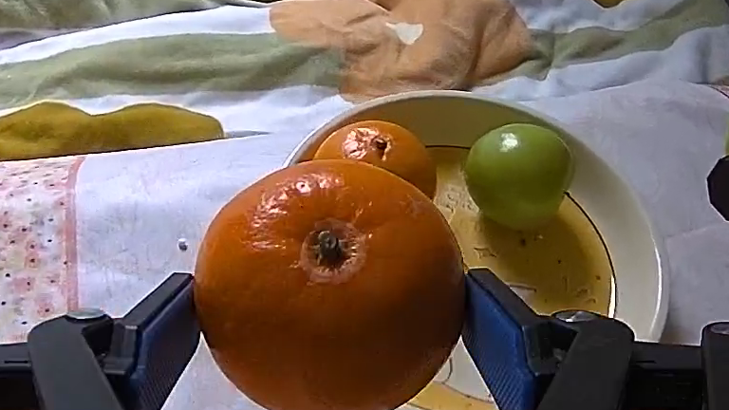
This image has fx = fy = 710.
Operator: Working right-to-left across the frame, which of the large orange near 329,274 and the green apple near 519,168 gets handled last, the green apple or the large orange near 329,274?
1: the large orange
2: the green apple
Robot: 1
Operator: Lowering the maximum range of a depth filter until one of the large orange near 329,274 or the green apple is dropped, which goes first?
1: the green apple
2: the large orange
Robot: 1
Operator: Coming at the large orange near 329,274 from the same side as the green apple: is that the left or right in the camera image?
1: left
2: right
Robot: 2
Operator: Suppose someone stood far beyond both objects, looking straight back toward the camera. Which would be farther from them, the green apple or the large orange near 329,274?
1: the green apple
2: the large orange
Robot: 2
